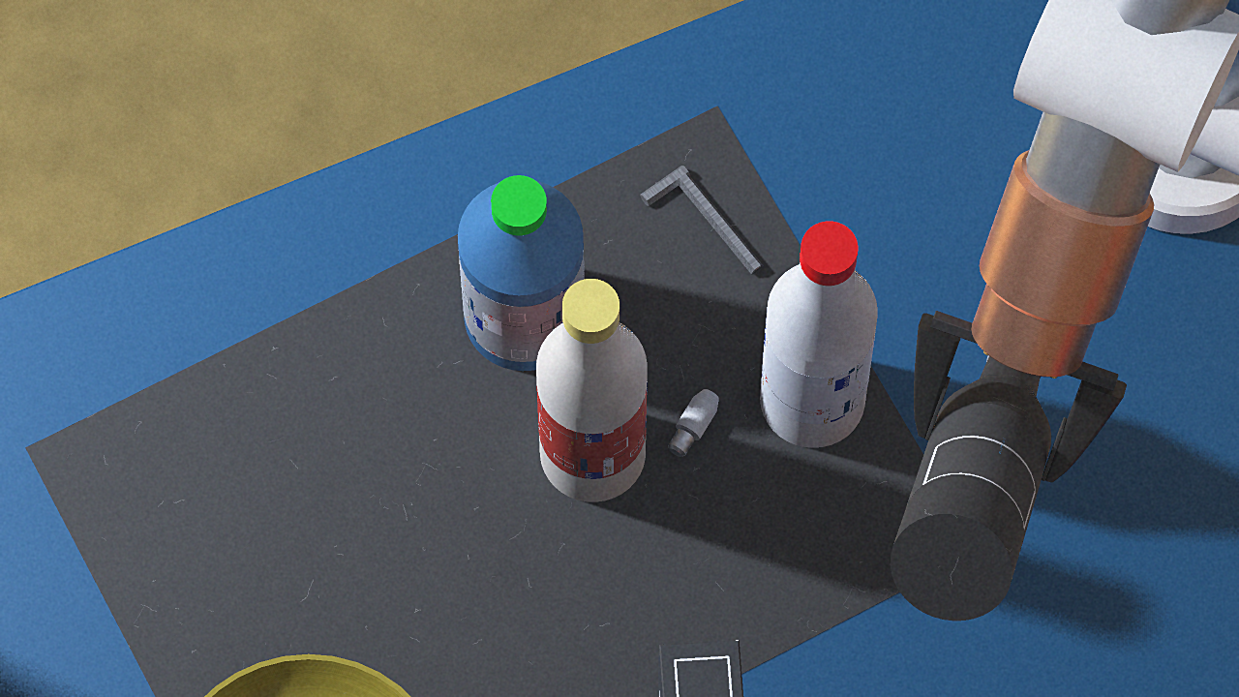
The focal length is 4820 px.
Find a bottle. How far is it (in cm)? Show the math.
Location: (973, 497)
Opposite edges: (918, 472), (1030, 509)
Apparent size = √((1030 - 918)² + (509 - 472)²) = 118 px
Physical size ≈ 5.9 cm
Depth = focal length · physical size / apparent size = 4820 · 5.9 / 118 = 241.0 cm
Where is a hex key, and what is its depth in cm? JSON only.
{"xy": [707, 211], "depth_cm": 277.7}
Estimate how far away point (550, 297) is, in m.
2.653
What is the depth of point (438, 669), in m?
2.688
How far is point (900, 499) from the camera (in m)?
2.724
